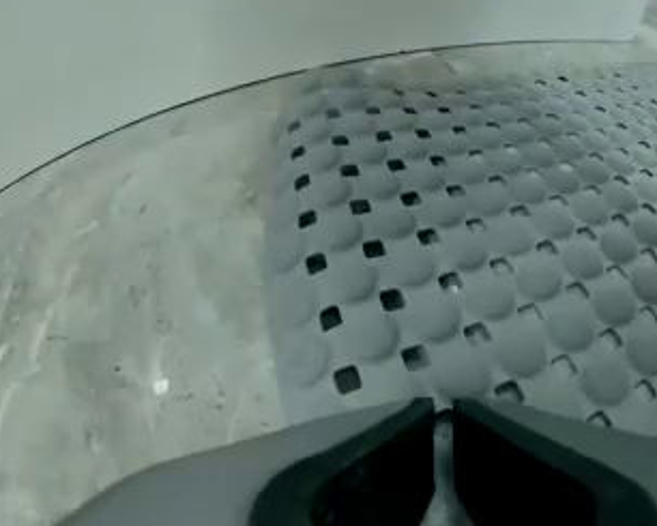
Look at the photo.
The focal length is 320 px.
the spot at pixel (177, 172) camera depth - 10.2 in.
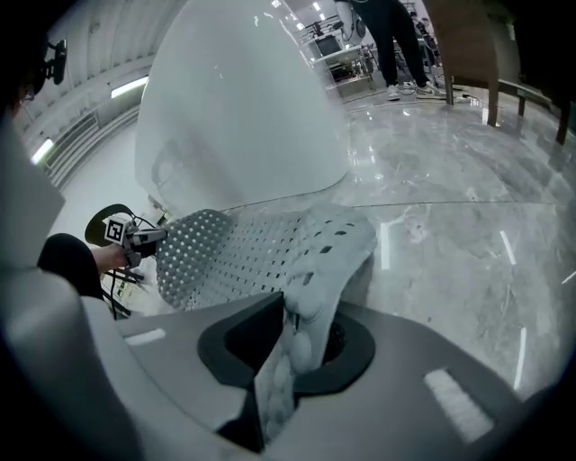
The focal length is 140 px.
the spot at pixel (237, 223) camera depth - 19.0 in.
